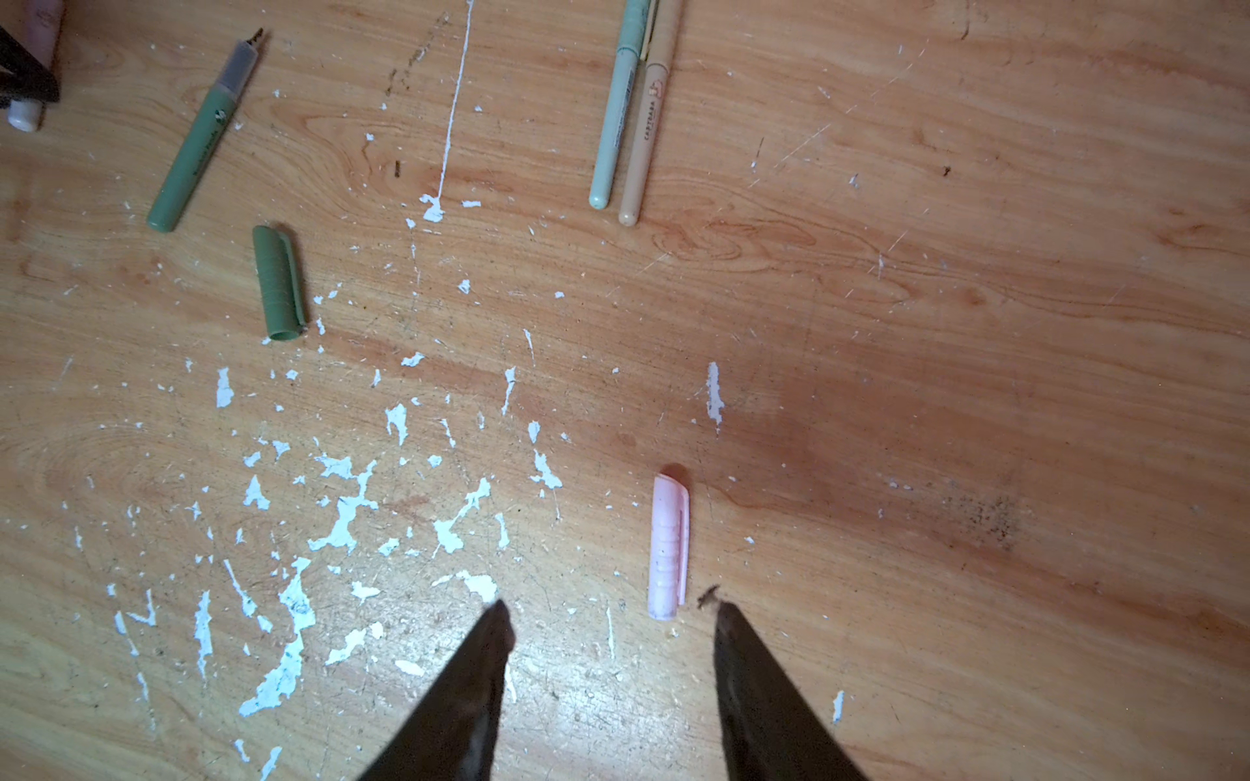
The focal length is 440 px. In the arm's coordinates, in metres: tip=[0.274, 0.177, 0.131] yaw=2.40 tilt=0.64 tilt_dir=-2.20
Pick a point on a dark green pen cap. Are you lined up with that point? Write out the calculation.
Dark green pen cap: pixel (279, 284)
Going straight down, the gripper lands at: (626, 534)
Offset right in the picture ≈ -0.177 m
Offset up in the picture ≈ 0.117 m
Picture right, in the arm's axes = (cos(yaw), sin(yaw)) = (cos(2.40), sin(2.40)) = (-0.737, 0.675)
Picture up, in the arm's axes = (-sin(yaw), cos(yaw)) = (-0.675, -0.737)
Move = offset right × picture right + offset up × picture up = -0.177 × (-0.737, 0.675) + 0.117 × (-0.675, -0.737) = (0.051, -0.206) m
Target = tip + move = (0.274, 0.177) + (0.051, -0.206) = (0.325, -0.029) m
Length of the move = √(0.051² + (-0.206)²) = 0.212 m
Lined up (within 0.02 m)? 0.212 ≥ 0.02, so no
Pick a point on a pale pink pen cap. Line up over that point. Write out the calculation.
Pale pink pen cap: pixel (667, 547)
Going straight down, the gripper lands at: (626, 534)
Offset right in the picture ≈ 0.020 m
Offset up in the picture ≈ -0.004 m
Picture right, in the arm's axes = (cos(yaw), sin(yaw)) = (cos(2.40), sin(2.40)) = (-0.737, 0.675)
Picture up, in the arm's axes = (-sin(yaw), cos(yaw)) = (-0.675, -0.737)
Move = offset right × picture right + offset up × picture up = 0.020 × (-0.737, 0.675) + (-0.004) × (-0.675, -0.737) = (-0.012, 0.016) m
Target = tip + move = (0.274, 0.177) + (-0.012, 0.016) = (0.262, 0.193) m
Length of the move = √((-0.012)² + 0.016²) = 0.02000 m
Already lined up (within 0.02 m)? 0.02000 ≥ 0.02, so no
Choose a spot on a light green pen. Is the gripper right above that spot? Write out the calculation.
Light green pen: pixel (618, 116)
Going straight down, the gripper lands at: (626, 534)
Offset right in the picture ≈ 0.000 m
Offset up in the picture ≈ 0.199 m
Picture right, in the arm's axes = (cos(yaw), sin(yaw)) = (cos(2.40), sin(2.40)) = (-0.737, 0.675)
Picture up, in the arm's axes = (-sin(yaw), cos(yaw)) = (-0.675, -0.737)
Move = offset right × picture right + offset up × picture up = 0.000 × (-0.737, 0.675) + 0.199 × (-0.675, -0.737) = (-0.134, -0.147) m
Target = tip + move = (0.274, 0.177) + (-0.134, -0.147) = (0.140, 0.030) m
Length of the move = √((-0.134)² + (-0.147)²) = 0.199 m
Lined up (within 0.02 m)? 0.199 ≥ 0.02, so no
